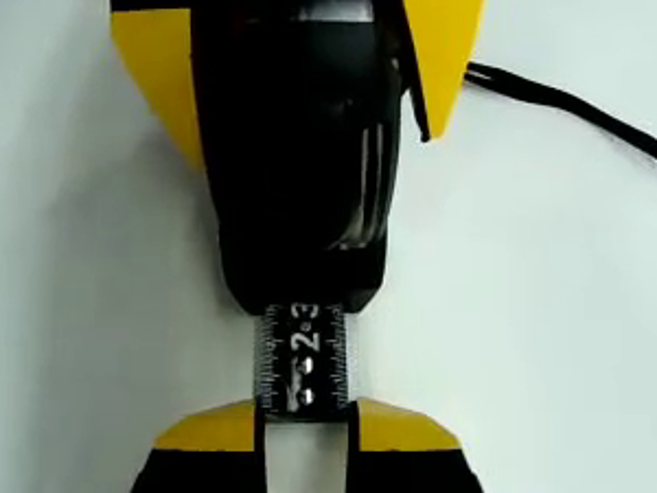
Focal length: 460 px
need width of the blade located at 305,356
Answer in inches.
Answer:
about 1.0 in
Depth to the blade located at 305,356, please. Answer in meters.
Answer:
about 0.119 m
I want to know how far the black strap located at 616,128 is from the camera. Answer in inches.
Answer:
about 6.7 in
